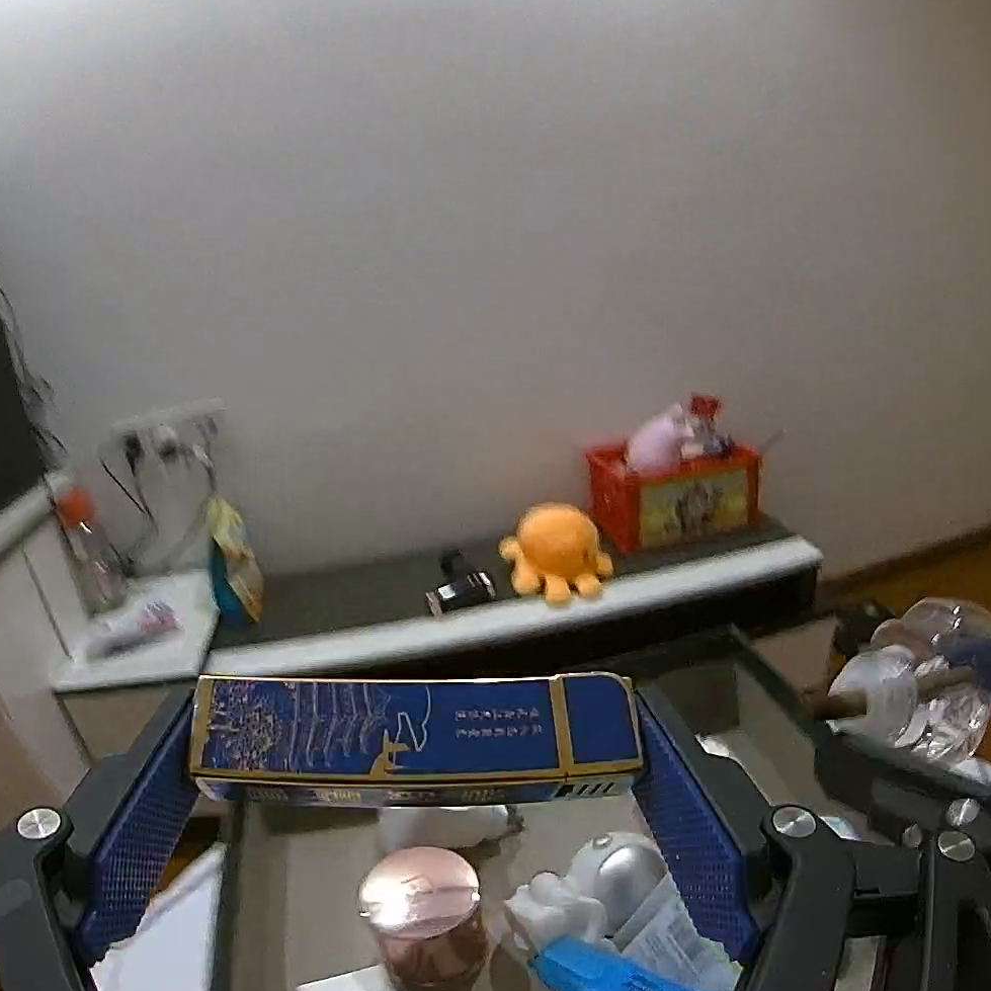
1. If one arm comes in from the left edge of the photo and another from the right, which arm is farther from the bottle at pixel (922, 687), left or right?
Left
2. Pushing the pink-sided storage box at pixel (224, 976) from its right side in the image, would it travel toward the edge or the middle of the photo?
The edge
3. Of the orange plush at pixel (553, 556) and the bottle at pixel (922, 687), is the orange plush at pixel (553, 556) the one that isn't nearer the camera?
Yes
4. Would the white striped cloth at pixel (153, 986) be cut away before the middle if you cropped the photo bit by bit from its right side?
No
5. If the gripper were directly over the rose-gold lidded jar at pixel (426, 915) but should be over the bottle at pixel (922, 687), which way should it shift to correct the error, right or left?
Right
